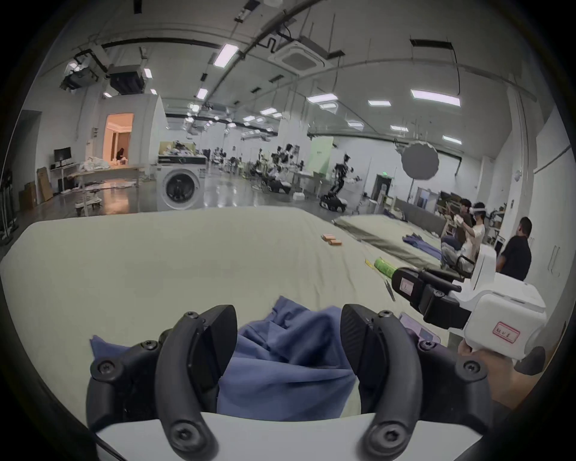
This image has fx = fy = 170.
[INFO] range offset pixel (276, 191) behind pixel (145, 204) (inches): 111.0
[INFO] foreground pick, pixel (254, 280) vs pixel (210, 286): pixel (210, 286)
[INFO] distance camera to pixel (254, 218) (inches): 35.2
[INFO] pixel (390, 137) vs pixel (256, 327) nearer camera: pixel (256, 327)
